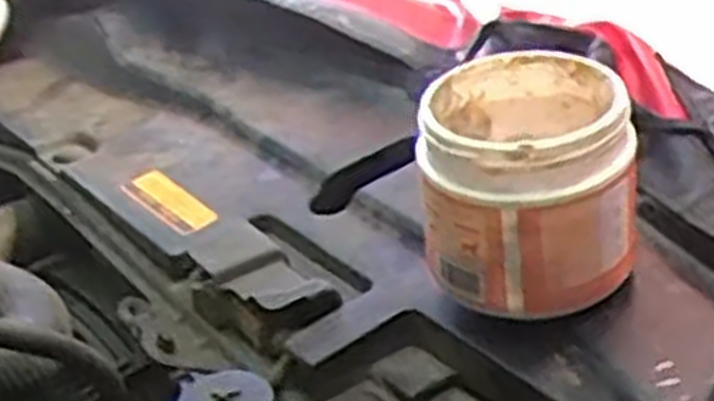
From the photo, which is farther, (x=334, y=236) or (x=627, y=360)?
(x=334, y=236)

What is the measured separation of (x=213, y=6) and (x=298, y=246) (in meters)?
0.253

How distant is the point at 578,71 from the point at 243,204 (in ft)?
0.716

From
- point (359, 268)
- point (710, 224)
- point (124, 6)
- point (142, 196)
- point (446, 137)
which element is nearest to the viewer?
point (446, 137)

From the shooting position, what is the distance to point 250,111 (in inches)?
27.31

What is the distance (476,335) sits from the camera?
49.6 cm

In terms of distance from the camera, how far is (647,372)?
456 mm

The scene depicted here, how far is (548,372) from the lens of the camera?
0.472 metres

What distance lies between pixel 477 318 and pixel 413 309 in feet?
0.132

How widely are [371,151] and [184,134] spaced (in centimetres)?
12.6

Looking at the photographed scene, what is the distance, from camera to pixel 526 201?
1.473 feet

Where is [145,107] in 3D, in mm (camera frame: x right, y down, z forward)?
(-139, -61, 720)

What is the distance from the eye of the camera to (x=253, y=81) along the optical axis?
72.4cm

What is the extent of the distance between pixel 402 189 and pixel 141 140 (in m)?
0.187

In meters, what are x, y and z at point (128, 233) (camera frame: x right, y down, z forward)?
(-0.129, 0.019, 0.622)

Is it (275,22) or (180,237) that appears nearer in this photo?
(180,237)

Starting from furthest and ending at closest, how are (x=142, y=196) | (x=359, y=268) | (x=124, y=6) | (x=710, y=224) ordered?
(x=124, y=6) > (x=142, y=196) > (x=359, y=268) > (x=710, y=224)

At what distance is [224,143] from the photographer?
0.675 metres

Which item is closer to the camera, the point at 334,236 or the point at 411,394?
the point at 411,394

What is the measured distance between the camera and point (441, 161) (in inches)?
18.12

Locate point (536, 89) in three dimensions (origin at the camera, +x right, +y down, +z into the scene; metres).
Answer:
(0.088, -0.054, 0.528)

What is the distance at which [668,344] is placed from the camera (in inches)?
18.39

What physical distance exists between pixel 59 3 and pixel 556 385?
0.527 meters
